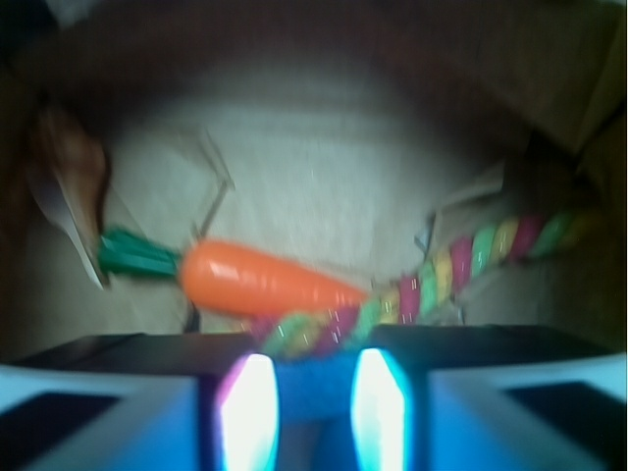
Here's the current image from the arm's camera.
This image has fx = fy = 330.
> Which of these is closer to the viewer: the surface at (x=99, y=23) or the surface at (x=195, y=152)?
A) the surface at (x=99, y=23)
B) the surface at (x=195, y=152)
A)
> Which of these is closer to the viewer: the surface at (x=259, y=122) or the surface at (x=321, y=286)?
A) the surface at (x=259, y=122)
B) the surface at (x=321, y=286)
B)
> i need the depth for the surface at (x=156, y=102)
A) 16.0 centimeters
B) 8.8 centimeters
A)
> Kindly provide the distance between the surface at (x=321, y=286) and the surface at (x=99, y=23).
A) 42.0 centimeters
B) 20.0 centimeters
C) 13.8 centimeters
D) 29.0 centimeters
C)
